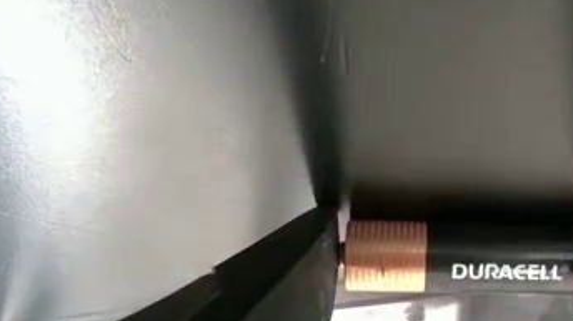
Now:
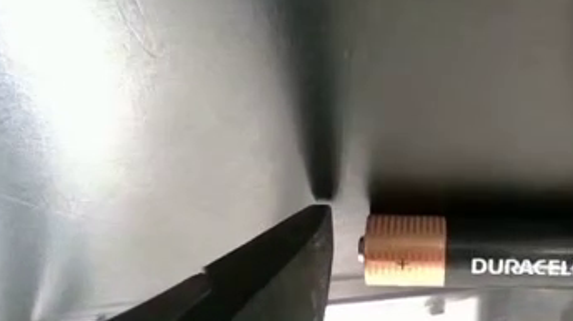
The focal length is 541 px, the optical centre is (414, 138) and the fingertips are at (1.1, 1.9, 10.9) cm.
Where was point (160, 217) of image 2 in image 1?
[136, 223]
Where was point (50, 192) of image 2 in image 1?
[20, 198]
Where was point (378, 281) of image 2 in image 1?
[359, 287]
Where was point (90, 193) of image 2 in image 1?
[62, 199]
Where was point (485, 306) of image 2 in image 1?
[466, 312]
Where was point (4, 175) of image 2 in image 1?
out of view
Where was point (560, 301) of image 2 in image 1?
[538, 307]
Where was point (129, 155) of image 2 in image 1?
[103, 160]
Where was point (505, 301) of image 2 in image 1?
[485, 307]
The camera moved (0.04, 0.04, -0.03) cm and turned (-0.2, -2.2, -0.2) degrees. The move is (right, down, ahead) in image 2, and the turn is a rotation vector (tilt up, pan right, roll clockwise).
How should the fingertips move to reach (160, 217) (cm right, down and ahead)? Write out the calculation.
Same point in image 1: (136, 223)
Lens distortion: small
Without the rotation = (136, 223) rotated by (0.2, 2.2, 0.2) degrees = (162, 219)
Disparity in x = 162 - 160 = 2 px, too small to triangulate
Estimated depth: about 11.7 cm
Right of the camera = (x - centre x) * depth / focal length = (160 - 414) * 11.7 / 541 = -5.5 cm
Down from the camera = (y - centre y) * depth / focal length = (217 - 138) * 11.7 / 541 = 1.7 cm
Offset = (right, down, depth) - fingertips = (-5.5, 1.7, 11.7) - (1.1, 1.9, 10.9) = (-6.6, -0.2, 0.8) cm
Between the fingers? no
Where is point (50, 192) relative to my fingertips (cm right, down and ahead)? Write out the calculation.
Same point in image 1: (20, 198)
Lens distortion: small
Without the rotation = (20, 198) rotated by (0.2, 2.2, 0.2) degrees = (51, 193)
Disparity in x = 51 - 50 = 1 px, too small to triangulate
Estimated depth: about 10.8 cm
Right of the camera = (x - centre x) * depth / focal length = (50 - 414) * 10.8 / 541 = -7.3 cm
Down from the camera = (y - centre y) * depth / focal length = (192 - 138) * 10.8 / 541 = 1.1 cm
Offset = (right, down, depth) - fingertips = (-7.3, 1.1, 10.8) - (1.1, 1.9, 10.9) = (-8.4, -0.8, -0.1) cm
Between the fingers? no
